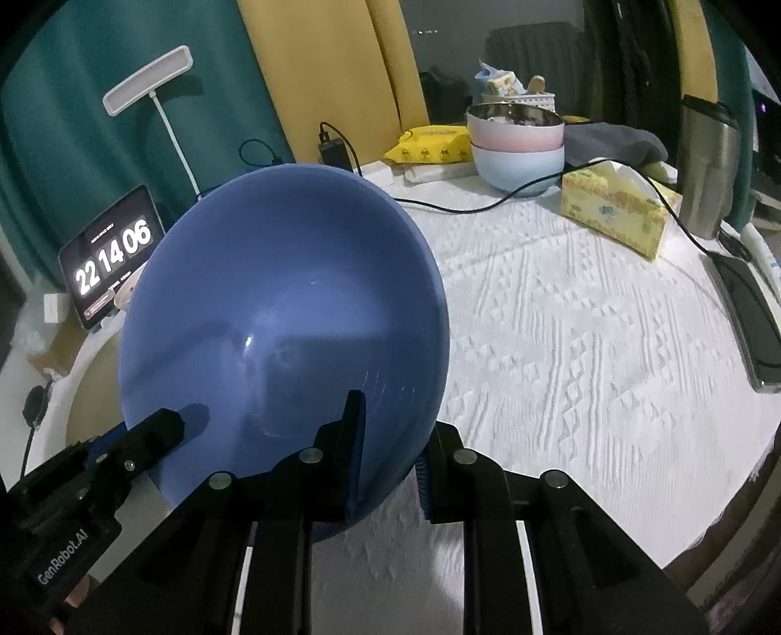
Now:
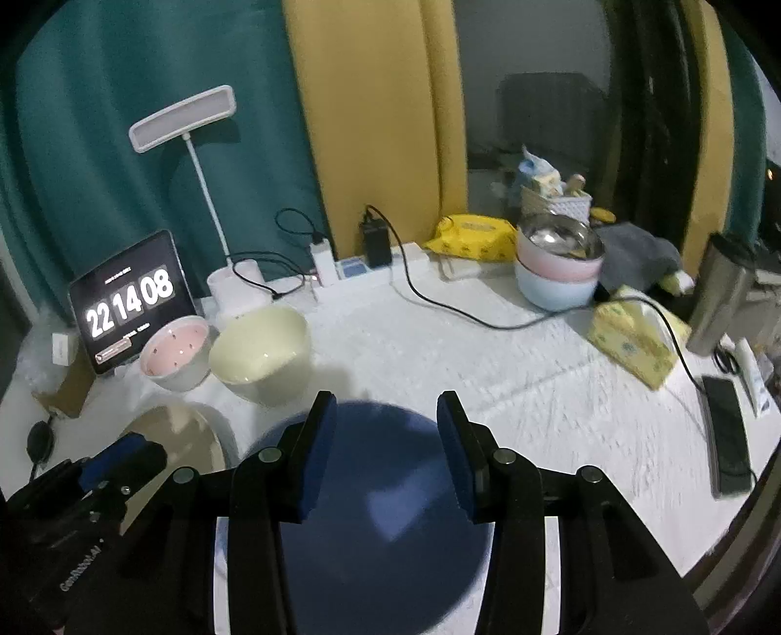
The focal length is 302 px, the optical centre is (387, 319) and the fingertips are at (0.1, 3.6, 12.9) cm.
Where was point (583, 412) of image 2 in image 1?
[562, 277]
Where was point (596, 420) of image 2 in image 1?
[580, 286]
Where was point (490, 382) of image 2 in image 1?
[447, 255]
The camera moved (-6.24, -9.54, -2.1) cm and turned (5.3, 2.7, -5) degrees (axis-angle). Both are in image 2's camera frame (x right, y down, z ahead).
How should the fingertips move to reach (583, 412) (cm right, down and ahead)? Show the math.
Same point in image 1: (562, 277)
Lens distortion: too large to triangulate
Depth: about 24.5 cm
Right of the camera: about 19.7 cm
Down from the camera: about 9.3 cm
Offset = (right, down, depth) - fingertips = (19.7, 9.3, 24.5) - (0.1, 3.6, 12.9) = (19.6, 5.7, 11.6) cm
Between the fingers? no
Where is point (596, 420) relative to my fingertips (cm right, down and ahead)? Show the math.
Same point in image 1: (580, 286)
Lens distortion: too large to triangulate
Depth: about 23.4 cm
Right of the camera: about 20.8 cm
Down from the camera: about 10.1 cm
Offset = (right, down, depth) - fingertips = (20.8, 10.1, 23.4) - (0.1, 3.6, 12.9) = (20.7, 6.5, 10.5) cm
Between the fingers? no
